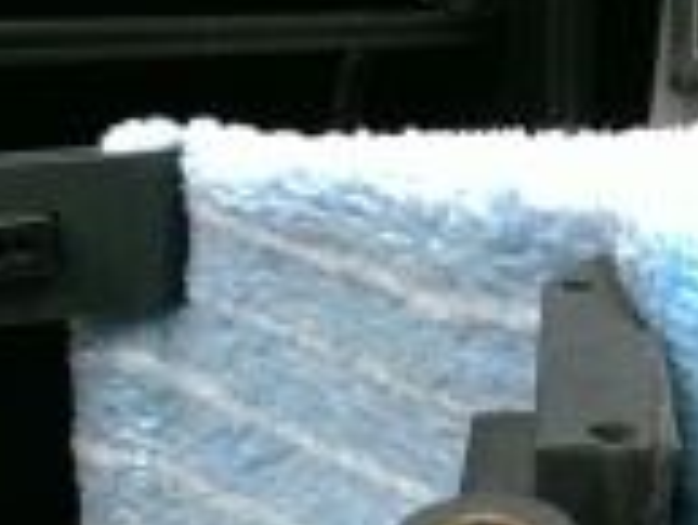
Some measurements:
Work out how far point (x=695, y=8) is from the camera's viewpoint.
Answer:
152.4 cm
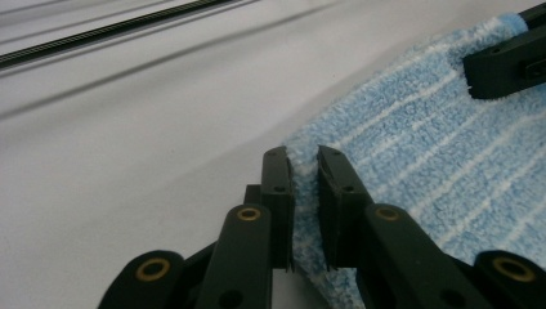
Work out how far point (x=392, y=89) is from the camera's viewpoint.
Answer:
13.1 cm
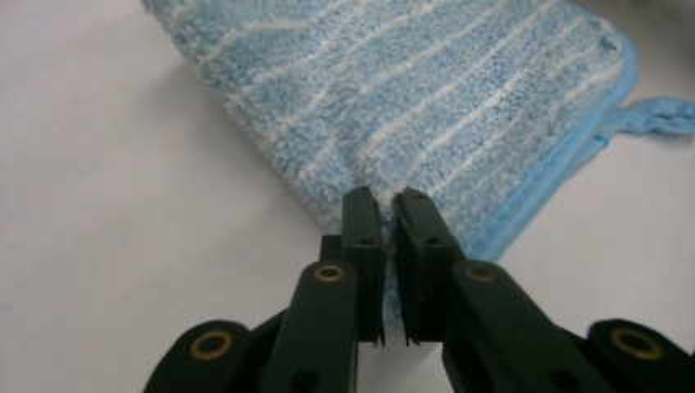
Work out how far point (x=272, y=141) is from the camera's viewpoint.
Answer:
10.3 cm
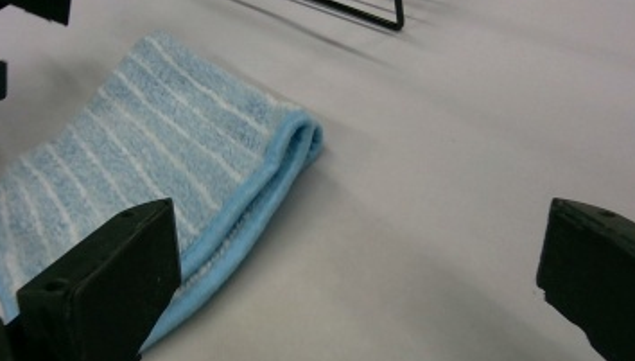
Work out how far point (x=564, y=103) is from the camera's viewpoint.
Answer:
17.3 cm
